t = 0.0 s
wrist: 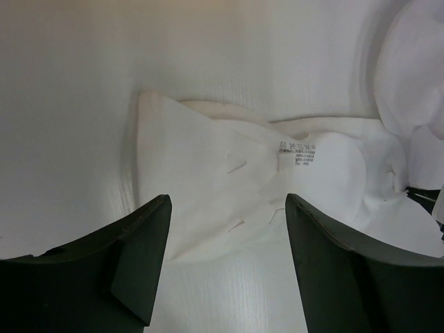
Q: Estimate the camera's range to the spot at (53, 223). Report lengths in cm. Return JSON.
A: {"answer_cm": 21}
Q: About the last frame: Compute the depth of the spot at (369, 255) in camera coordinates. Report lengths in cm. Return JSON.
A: {"answer_cm": 7}
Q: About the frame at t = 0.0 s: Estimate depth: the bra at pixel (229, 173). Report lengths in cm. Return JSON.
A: {"answer_cm": 24}
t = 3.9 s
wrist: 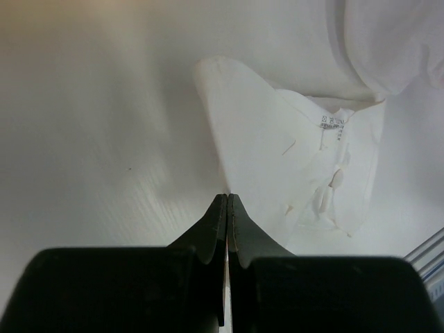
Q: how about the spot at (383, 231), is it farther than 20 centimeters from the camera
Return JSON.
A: {"answer": true}
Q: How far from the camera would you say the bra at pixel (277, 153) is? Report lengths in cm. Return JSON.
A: {"answer_cm": 27}
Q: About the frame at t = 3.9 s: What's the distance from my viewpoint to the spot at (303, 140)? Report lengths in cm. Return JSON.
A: {"answer_cm": 28}
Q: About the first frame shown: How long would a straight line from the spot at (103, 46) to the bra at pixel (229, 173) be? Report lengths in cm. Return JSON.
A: {"answer_cm": 14}
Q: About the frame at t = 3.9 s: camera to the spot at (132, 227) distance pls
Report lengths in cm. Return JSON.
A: {"answer_cm": 24}
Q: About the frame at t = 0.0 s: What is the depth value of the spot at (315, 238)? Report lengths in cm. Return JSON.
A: {"answer_cm": 10}
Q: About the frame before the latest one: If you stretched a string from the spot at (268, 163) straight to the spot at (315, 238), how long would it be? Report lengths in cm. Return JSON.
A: {"answer_cm": 17}
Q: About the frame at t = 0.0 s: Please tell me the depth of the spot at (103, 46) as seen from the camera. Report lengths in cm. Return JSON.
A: {"answer_cm": 20}
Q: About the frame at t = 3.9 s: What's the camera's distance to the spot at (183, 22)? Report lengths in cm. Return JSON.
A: {"answer_cm": 22}
